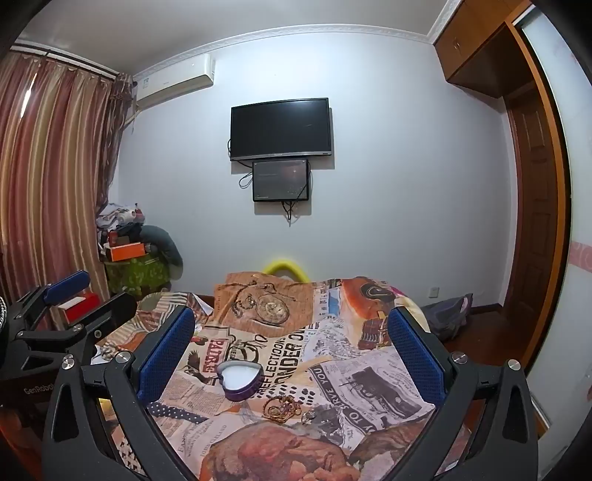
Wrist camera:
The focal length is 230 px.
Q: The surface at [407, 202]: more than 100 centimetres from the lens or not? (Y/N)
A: Y
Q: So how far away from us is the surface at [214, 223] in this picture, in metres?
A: 1.736 metres
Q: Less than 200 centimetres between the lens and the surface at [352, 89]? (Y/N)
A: Y
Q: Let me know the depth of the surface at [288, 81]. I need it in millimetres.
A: 1447 millimetres
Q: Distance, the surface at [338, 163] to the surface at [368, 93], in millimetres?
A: 639 millimetres
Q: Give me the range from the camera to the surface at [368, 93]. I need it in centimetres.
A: 137.0 centimetres
